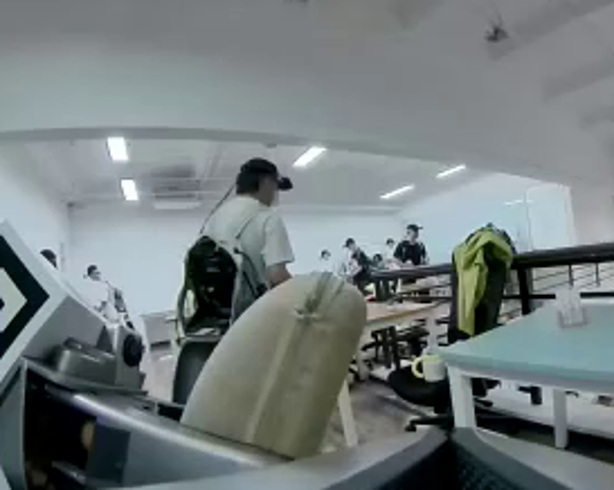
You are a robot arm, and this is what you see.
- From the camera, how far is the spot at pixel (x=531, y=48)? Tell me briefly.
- Approximately 3.3 m.
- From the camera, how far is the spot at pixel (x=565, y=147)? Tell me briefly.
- Approximately 4.1 m.
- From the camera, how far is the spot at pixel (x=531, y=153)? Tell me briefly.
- Approximately 4.0 m.
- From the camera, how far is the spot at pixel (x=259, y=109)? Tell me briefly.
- Approximately 3.0 m.
